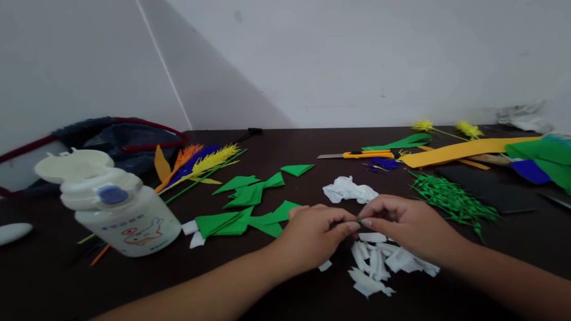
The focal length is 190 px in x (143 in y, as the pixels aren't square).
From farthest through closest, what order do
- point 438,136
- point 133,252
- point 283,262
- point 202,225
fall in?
point 438,136 > point 202,225 > point 133,252 > point 283,262

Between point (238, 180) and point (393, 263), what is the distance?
34.5 cm

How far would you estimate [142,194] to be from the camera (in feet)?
0.889

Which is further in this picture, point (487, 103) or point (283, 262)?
point (487, 103)

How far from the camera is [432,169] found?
1.377 ft

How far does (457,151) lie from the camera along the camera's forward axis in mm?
455

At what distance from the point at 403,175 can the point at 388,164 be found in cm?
5.7

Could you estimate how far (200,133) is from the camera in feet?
3.238

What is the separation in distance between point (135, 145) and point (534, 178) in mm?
887

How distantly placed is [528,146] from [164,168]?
2.885ft

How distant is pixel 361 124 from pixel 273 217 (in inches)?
23.41

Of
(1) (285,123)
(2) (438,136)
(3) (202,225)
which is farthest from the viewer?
(1) (285,123)

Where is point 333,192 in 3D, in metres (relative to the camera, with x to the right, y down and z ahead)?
(0.095, 0.084, 0.376)

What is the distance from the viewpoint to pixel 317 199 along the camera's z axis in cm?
37.1

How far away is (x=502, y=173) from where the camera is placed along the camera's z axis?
1.211ft

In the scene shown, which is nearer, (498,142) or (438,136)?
(498,142)

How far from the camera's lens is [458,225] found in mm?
275

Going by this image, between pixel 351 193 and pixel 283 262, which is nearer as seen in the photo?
pixel 283 262

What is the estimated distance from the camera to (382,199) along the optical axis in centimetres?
22.7

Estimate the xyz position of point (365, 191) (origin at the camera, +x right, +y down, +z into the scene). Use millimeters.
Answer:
(151, 76, 353)

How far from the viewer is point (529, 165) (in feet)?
1.143

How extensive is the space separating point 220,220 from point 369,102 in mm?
681

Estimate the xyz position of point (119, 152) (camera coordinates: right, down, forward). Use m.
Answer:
(-0.385, -0.027, 0.512)
